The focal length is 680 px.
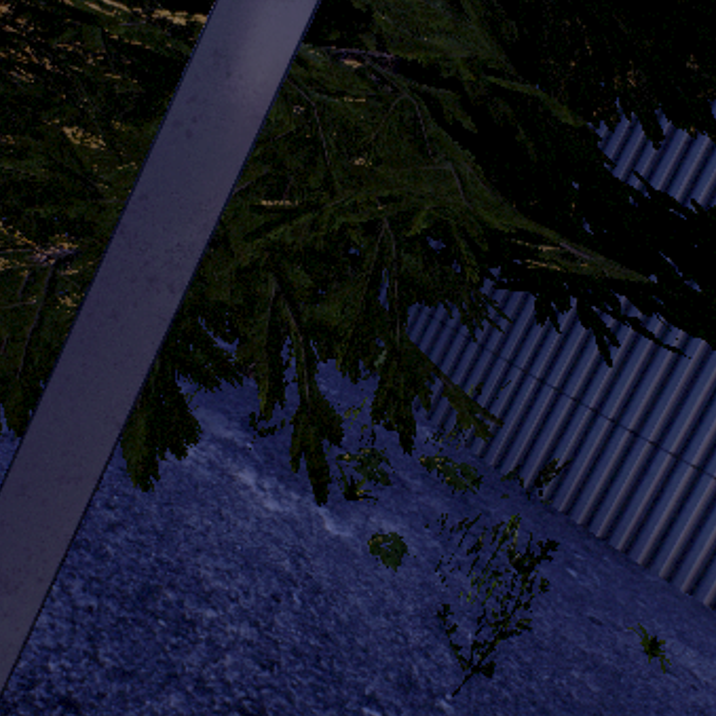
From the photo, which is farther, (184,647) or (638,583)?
(638,583)

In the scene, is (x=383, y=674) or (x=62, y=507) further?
(x=383, y=674)

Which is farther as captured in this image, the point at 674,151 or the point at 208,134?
the point at 674,151

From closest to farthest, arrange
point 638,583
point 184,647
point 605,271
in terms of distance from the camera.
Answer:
point 184,647 < point 605,271 < point 638,583

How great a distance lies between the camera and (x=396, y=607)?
3.65m

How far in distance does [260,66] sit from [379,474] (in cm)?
393

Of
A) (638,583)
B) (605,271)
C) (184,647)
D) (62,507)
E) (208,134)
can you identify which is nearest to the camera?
(208,134)

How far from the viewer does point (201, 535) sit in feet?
11.1

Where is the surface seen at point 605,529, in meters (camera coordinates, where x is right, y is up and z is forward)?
(2.20, -1.47, 6.42)

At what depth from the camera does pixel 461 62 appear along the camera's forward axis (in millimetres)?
2854

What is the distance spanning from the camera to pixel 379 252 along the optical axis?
15.7 feet

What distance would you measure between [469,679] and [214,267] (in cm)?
249

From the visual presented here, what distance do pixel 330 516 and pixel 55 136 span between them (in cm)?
290

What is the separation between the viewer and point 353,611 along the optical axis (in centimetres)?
343

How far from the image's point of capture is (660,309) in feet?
12.5

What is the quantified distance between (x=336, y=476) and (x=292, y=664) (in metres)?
2.01

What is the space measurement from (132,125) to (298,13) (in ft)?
11.5

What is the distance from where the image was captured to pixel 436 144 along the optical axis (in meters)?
4.27

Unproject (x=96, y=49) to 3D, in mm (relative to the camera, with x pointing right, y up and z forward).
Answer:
(-1720, 2029, 4132)

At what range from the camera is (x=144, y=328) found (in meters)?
1.35

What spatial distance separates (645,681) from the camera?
14.0 ft

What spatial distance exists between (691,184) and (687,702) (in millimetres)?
4149

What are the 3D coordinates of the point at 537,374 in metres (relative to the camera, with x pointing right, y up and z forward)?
(1.74, -0.11, 6.76)
